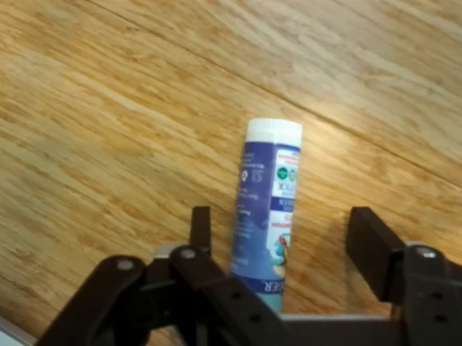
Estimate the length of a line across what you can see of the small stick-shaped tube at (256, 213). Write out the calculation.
True span ≈ 2.4 cm
Opposite edges: (235, 211), (291, 217)
Span in pixels = √((291 − 235)² + (217 − 211)²) = 56 px
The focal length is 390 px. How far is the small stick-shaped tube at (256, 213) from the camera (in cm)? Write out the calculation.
Depth = focal length × true span ÷ span in pixels = 390 × 2.4 ÷ 56 = 16.7 cm
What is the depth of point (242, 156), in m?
0.181
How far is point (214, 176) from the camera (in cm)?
18.3
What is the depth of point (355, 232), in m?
0.155
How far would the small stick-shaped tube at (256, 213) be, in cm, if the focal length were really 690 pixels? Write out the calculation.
Depth = focal length × true span ÷ span in pixels = 690 × 2.4 ÷ 56 = 29.6 cm
